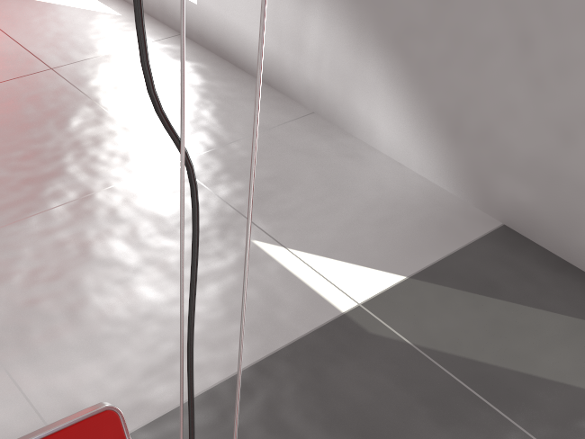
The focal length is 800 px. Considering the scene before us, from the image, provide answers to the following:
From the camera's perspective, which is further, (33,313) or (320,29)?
(320,29)

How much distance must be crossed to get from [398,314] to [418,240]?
606 mm

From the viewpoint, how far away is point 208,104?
5226mm

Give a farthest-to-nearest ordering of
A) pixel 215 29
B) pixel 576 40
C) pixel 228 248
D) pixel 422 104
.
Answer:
pixel 215 29 → pixel 422 104 → pixel 228 248 → pixel 576 40

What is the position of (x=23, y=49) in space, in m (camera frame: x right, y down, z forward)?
(-1.95, -1.23, 5.68)

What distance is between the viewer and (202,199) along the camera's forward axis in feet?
14.3

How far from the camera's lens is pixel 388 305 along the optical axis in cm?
377

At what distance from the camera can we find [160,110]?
0.42 m

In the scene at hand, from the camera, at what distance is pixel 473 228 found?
4.33 metres

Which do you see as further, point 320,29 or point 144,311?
point 320,29

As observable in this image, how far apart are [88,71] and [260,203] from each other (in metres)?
1.93

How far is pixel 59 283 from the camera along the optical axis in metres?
3.68

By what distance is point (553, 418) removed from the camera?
3.30m

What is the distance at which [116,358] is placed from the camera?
10.9 feet

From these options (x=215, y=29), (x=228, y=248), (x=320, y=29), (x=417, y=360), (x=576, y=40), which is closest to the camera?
(x=417, y=360)

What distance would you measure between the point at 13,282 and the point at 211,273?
3.07 ft

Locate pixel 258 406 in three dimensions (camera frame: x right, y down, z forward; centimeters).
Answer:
(-14, 75, 320)

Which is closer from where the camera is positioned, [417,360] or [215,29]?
[417,360]

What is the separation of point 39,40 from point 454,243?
11.4 ft

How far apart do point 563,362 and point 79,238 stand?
2.35 m

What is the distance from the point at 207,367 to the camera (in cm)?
334

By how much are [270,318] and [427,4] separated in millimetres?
1882

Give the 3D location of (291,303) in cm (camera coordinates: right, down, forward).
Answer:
(-1, 39, 372)
